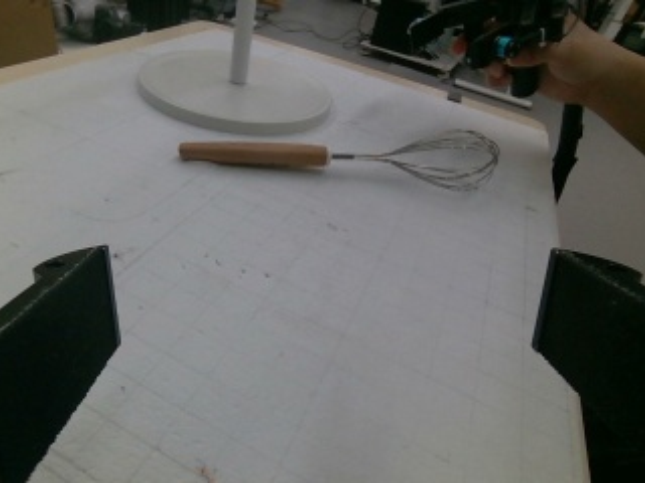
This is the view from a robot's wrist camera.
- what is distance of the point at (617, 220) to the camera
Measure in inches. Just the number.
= 78.9
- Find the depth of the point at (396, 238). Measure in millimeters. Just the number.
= 330
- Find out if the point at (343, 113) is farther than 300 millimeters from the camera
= yes
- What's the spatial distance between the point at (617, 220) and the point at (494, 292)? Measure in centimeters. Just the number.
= 206.1
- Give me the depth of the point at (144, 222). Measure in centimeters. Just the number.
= 27.6
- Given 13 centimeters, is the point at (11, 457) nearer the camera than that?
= yes
